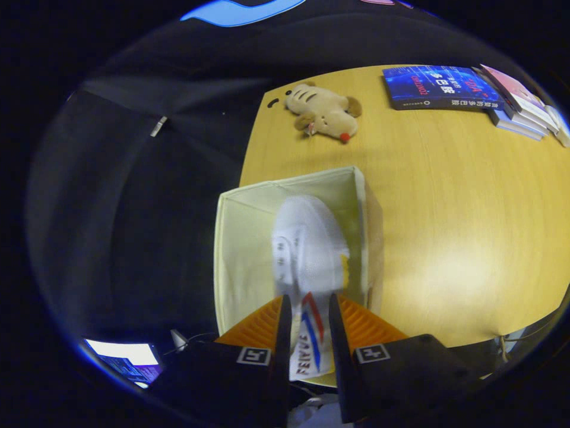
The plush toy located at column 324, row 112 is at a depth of 35 cm.
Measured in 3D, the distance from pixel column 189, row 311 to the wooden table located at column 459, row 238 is 97 cm.
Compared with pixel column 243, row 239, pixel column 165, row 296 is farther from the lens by 34 cm.
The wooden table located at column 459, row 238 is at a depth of 21 cm.
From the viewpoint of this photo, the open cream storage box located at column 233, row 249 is 28 cm away.
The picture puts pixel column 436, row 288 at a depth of 22 cm.
